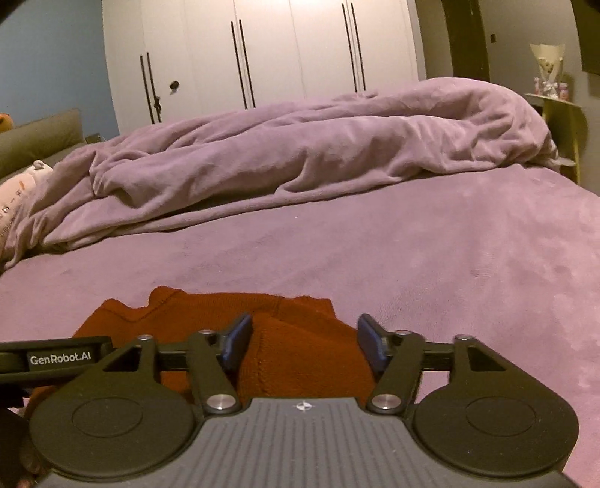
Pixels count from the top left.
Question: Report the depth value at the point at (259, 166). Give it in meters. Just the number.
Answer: 0.405

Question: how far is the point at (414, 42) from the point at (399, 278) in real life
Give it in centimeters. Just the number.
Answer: 207.3

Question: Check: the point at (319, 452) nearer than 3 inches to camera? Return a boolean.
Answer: true

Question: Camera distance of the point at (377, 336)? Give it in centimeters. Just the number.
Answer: 9.5

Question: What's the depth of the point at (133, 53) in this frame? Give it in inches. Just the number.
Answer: 58.8

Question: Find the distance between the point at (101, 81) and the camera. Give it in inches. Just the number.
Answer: 59.2

